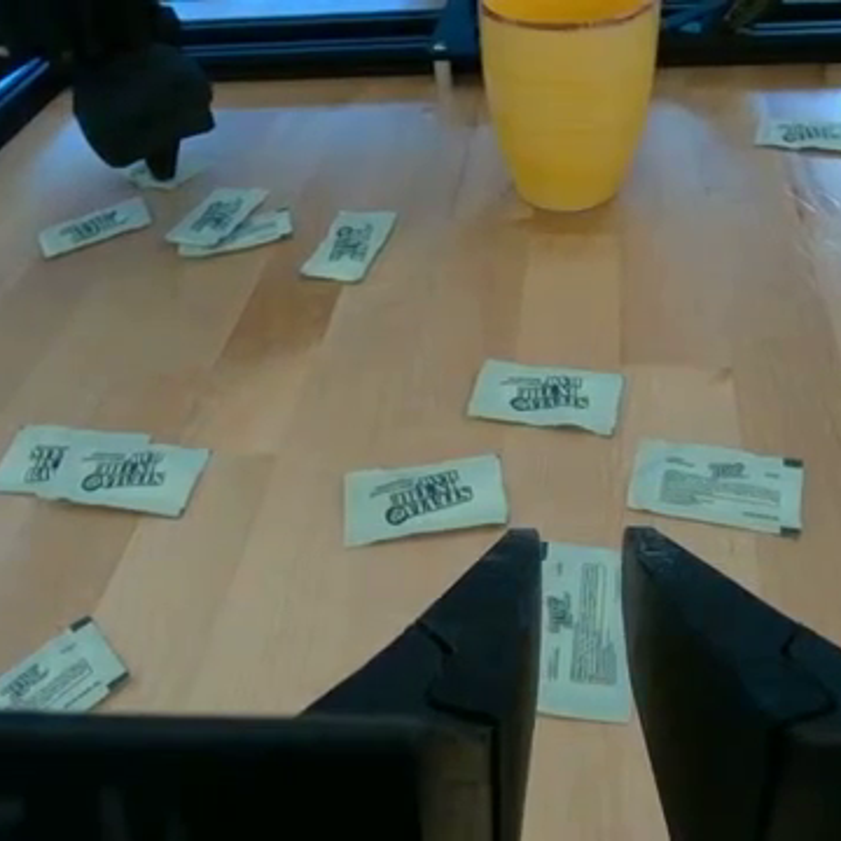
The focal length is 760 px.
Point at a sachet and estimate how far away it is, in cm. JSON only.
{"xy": [585, 636], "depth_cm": 25.2}
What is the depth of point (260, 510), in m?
0.30
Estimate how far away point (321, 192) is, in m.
0.46
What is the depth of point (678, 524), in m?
0.28
